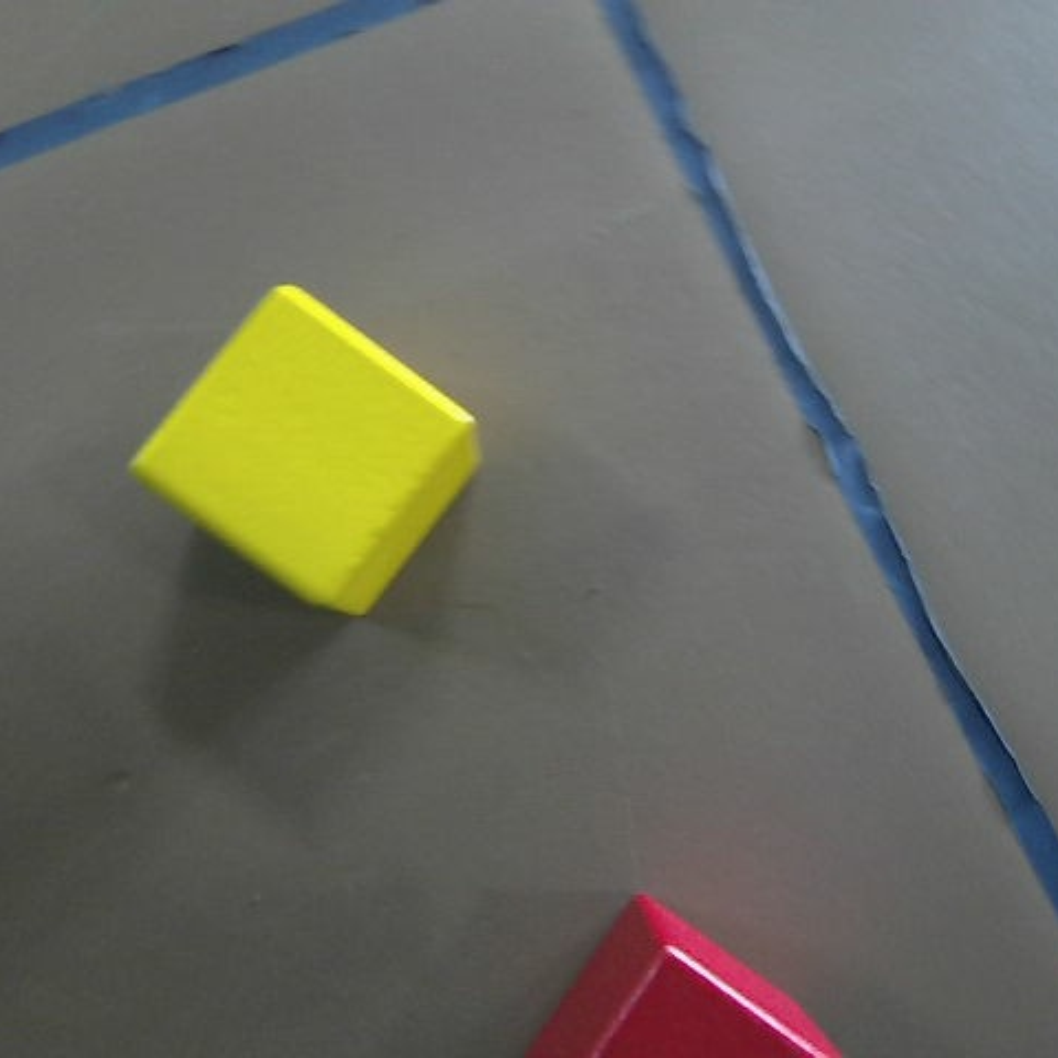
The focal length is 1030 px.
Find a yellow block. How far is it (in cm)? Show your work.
Location: (309, 450)
Opposite edges: (239, 551), (387, 353)
Size in the image = √((387 − 239)² + (551 − 353)²) = 247 px
Real size ≈ 5.0 cm
Distance from the camera = focal length × real size / size in the image = 1030 × 5.0 / 247 = 20.9 cm
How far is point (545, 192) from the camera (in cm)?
27.3
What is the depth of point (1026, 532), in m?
0.272
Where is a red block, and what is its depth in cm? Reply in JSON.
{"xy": [662, 992], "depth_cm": 20.3}
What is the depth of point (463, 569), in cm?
25.8
